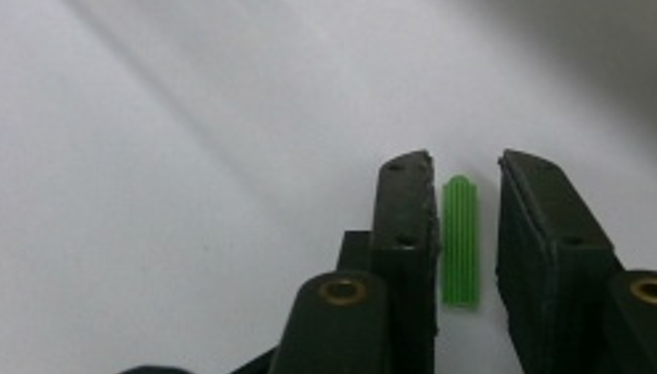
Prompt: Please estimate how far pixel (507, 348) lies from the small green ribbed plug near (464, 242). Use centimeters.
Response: 2.1

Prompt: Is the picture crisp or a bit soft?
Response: A bit soft and grainy

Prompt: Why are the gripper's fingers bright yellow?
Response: They aren't yellow; they're black.

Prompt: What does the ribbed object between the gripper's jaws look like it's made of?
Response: It looks like it's made of plastic.

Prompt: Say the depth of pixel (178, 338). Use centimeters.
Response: 11.9

